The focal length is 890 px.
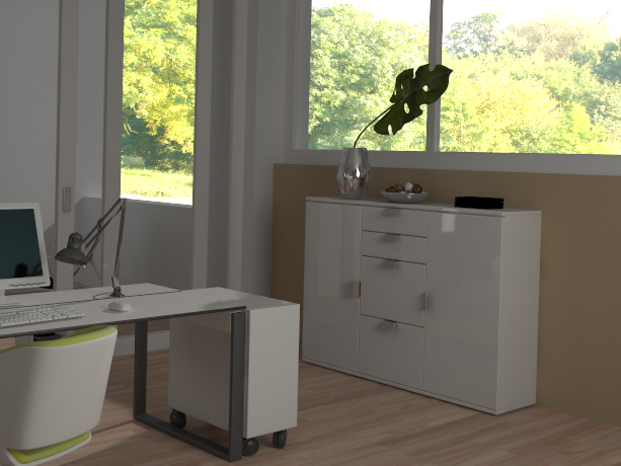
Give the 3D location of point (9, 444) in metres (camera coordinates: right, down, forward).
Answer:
(-0.89, 0.63, 2.65)

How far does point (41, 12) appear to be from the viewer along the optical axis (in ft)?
27.1

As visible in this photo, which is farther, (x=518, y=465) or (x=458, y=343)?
(x=458, y=343)

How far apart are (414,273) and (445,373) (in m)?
0.59

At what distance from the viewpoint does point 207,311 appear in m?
3.85

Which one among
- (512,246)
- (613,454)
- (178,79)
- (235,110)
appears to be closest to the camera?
(613,454)

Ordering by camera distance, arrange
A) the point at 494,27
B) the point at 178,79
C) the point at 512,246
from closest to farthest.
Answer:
the point at 512,246, the point at 494,27, the point at 178,79

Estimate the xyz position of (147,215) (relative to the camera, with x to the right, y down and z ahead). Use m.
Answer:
(-1.11, -0.12, 6.05)

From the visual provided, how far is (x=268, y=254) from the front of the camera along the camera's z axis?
264 inches

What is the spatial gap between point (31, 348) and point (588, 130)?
3.43 metres

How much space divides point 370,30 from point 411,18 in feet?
1.21

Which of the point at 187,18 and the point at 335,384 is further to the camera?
the point at 187,18

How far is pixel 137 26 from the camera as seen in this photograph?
5.86 metres

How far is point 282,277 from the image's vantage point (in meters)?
6.66

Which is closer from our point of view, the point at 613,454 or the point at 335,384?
the point at 613,454

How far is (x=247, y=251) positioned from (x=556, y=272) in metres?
2.44

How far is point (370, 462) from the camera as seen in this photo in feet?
13.5

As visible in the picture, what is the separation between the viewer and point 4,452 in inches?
105

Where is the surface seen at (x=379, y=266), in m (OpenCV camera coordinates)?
(0.41, 0.20, 5.45)

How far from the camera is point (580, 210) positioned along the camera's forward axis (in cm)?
488

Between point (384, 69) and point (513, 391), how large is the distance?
2282 mm

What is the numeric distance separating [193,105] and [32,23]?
2.89 m

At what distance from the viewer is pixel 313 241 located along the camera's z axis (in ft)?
19.2
